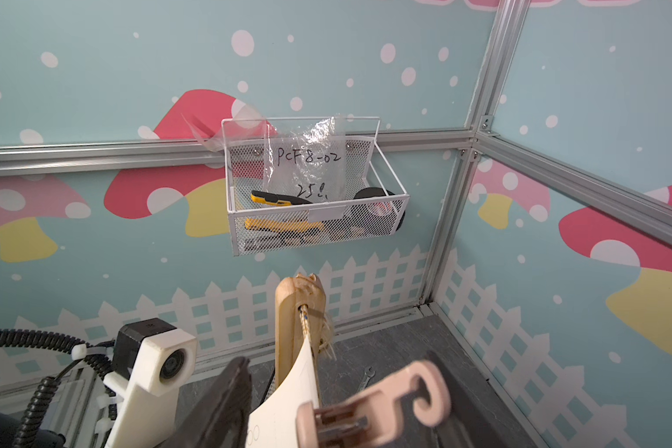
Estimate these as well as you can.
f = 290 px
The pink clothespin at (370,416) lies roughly 1.9 centimeters from the fingertips.
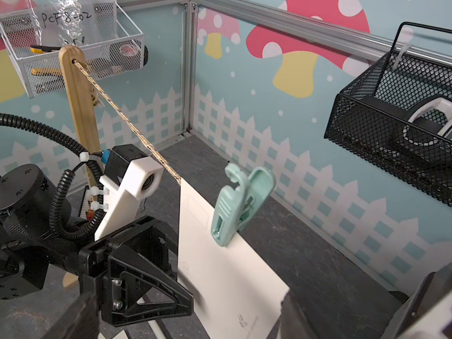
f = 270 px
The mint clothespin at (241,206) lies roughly 6.7 centimeters from the fingertips.
